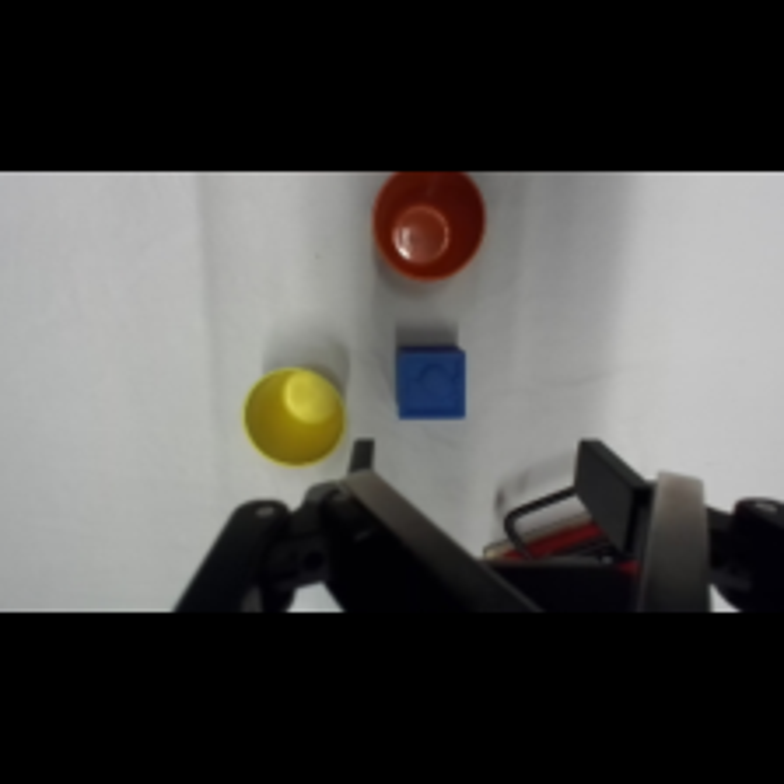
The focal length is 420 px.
**If a tape measure were stretched from the yellow cup at pixel [295, 418] to the orange-red cup at pixel [428, 225], which way would it unroll in the image, left or right?**
right

**Which direction should the yellow cup at pixel [295, 418] be nudged, left or right, to bring it sideways toward the orange-red cup at pixel [428, 225] in the picture?**
right

**If you crop this photo a little at a time from the top edge, which of the orange-red cup at pixel [428, 225] or the blue cube at pixel [432, 383] gets cut off first?**
the orange-red cup

